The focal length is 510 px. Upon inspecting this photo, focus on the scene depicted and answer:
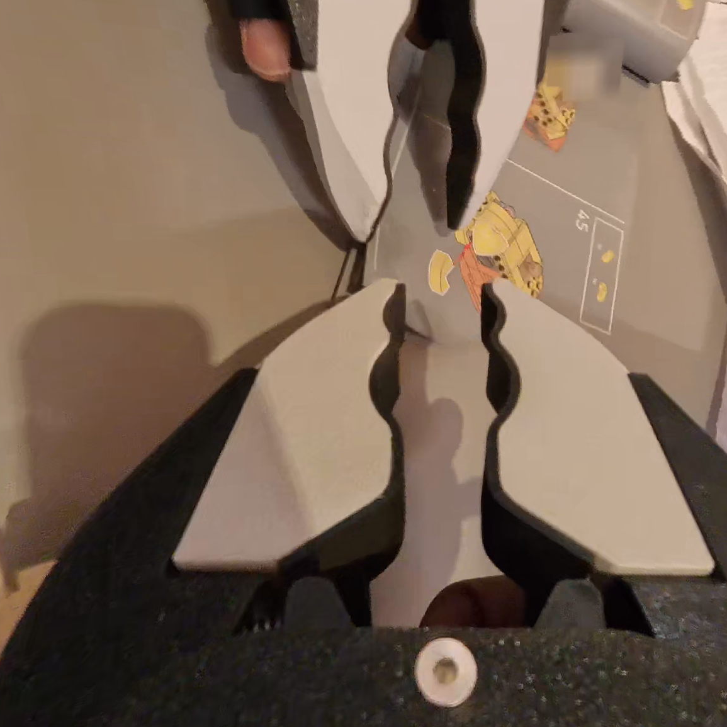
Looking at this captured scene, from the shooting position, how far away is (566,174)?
22.2 centimetres

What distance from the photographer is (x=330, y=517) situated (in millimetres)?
72

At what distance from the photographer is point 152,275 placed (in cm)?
17.2

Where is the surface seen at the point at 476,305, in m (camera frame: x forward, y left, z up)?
(0.199, -0.048, 0.025)

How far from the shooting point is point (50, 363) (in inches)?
6.39

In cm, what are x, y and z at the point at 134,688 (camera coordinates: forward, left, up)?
(5.9, 2.2, -3.2)

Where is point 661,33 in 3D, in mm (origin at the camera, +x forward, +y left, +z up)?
(215, -147, 163)

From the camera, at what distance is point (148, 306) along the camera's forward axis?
171 mm

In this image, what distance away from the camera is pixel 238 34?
193 mm

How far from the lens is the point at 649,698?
4.7 centimetres

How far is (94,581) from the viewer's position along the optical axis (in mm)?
69

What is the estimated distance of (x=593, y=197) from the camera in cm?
22.4
